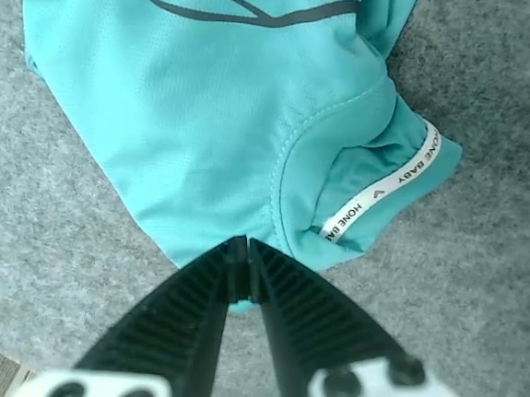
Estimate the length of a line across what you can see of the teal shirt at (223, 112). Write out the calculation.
True size ≈ 14.3 cm
Edge pixels: (64, 112), (415, 112)
Apparent size = 415 − 64 = 351 px
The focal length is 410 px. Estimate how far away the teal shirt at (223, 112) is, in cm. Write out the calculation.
Depth = focal length × true size ÷ apparent size = 410 × 14.3 ÷ 351 = 16.7 cm
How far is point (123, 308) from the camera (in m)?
0.226
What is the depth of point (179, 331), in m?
0.088
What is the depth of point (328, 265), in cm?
19.2
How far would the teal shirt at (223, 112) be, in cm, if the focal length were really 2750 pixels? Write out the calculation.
Depth = focal length × true size ÷ apparent size = 2750 × 14.3 ÷ 351 = 112.0 cm
